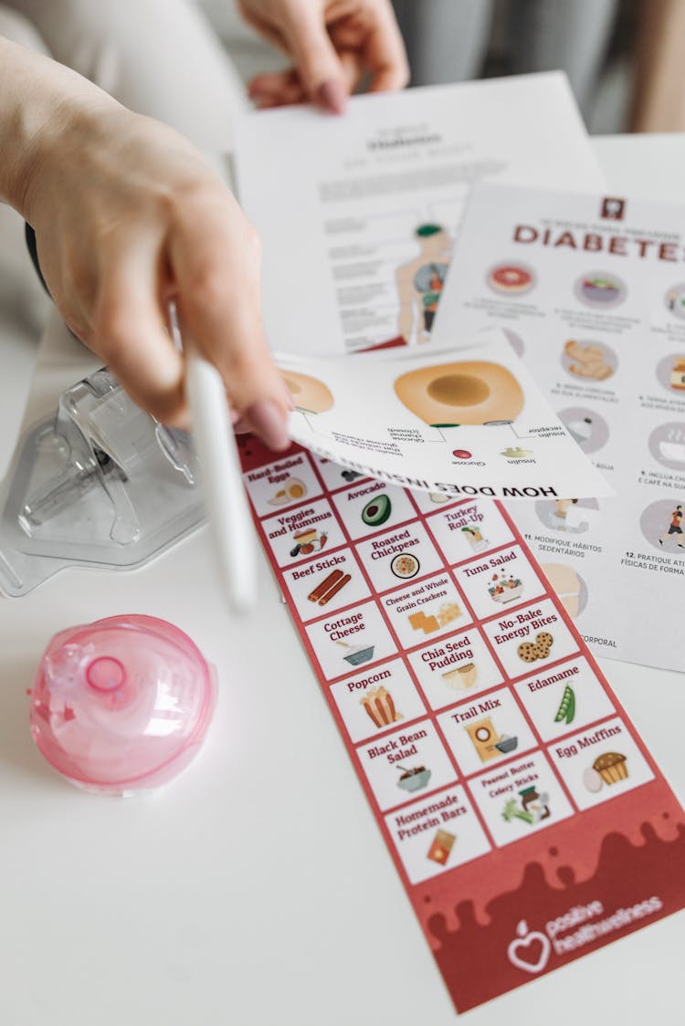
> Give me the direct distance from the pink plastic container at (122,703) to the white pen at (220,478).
13.5 cm
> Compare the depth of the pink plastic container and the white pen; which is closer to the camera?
The white pen
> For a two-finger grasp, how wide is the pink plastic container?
7.5 cm
